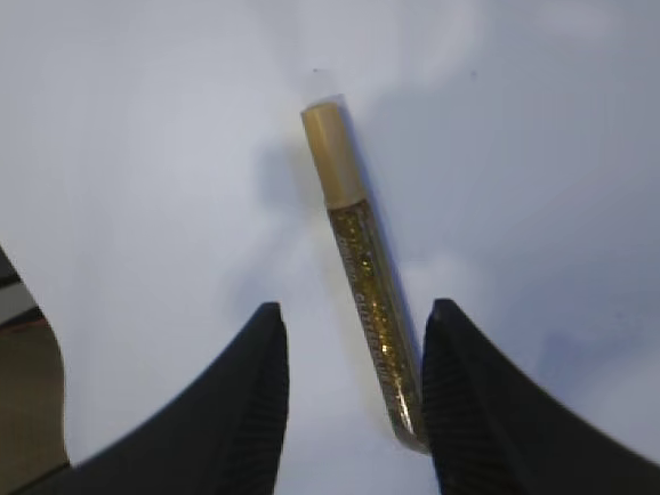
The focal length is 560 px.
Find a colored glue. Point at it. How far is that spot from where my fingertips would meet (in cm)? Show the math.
Where the fingertips would meet: pixel (352, 316), depth ≈ 12.1 cm
Colored glue: pixel (367, 278), depth ≈ 18.1 cm
Forward = object depth - fingertip depth = 18.1 - 12.1 = 6.0 cm
Right of the fingertips ≈ 0.4 cm
Down from the fingertips ≈ 0.0 cm
Total distance = sqrt(forward^2 + right^2 + down^2) = sqrt(6.0^2 + 0.4^2 + 0.0^2) = 6.0 cm
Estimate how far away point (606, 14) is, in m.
0.170
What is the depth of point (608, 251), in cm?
18.9
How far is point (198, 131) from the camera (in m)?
0.182
